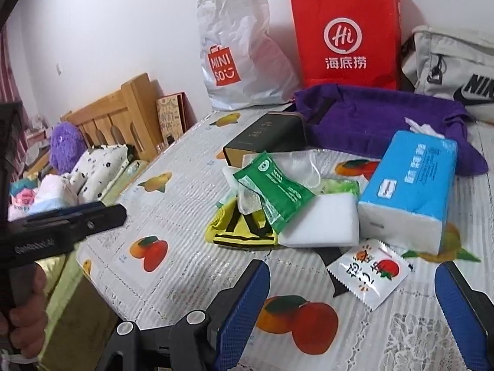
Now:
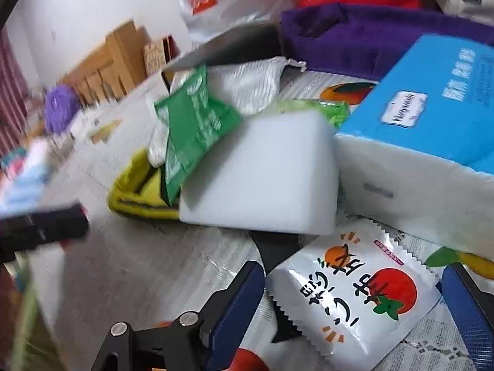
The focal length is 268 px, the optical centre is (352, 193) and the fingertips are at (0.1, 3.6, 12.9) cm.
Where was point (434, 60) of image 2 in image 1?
[402, 155]
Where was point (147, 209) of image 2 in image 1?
[241, 239]
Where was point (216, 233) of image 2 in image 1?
[293, 250]
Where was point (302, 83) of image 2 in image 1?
[322, 159]
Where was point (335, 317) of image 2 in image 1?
[363, 281]
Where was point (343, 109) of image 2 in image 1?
[356, 185]
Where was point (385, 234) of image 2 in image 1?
[383, 244]
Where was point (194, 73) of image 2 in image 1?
[258, 156]
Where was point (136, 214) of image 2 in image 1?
[231, 243]
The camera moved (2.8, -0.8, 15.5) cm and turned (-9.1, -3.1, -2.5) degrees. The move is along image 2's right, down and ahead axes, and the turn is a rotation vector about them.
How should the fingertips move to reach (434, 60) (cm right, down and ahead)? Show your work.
Same point in image 1: (402, 155)
Lens distortion: too large to triangulate
Estimated depth ~ 14.8 cm
Right of the camera ~ 5.1 cm
Down from the camera ~ -8.4 cm
Offset = (right, down, depth) - fingertips = (5.1, -8.4, 14.8) - (0.1, 3.6, 12.9) = (5.0, -12.0, 1.9) cm
Between the fingers? no
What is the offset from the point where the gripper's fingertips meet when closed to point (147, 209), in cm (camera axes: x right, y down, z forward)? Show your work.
Same point in image 1: (241, 239)
Lens distortion: too large to triangulate
Estimated depth ~ 14.1 cm
Right of the camera ~ -13.9 cm
Down from the camera ~ 1.0 cm
Offset = (right, down, depth) - fingertips = (-13.9, 1.0, 14.1) - (0.1, 3.6, 12.9) = (-14.0, -2.6, 1.2) cm
Between the fingers? no
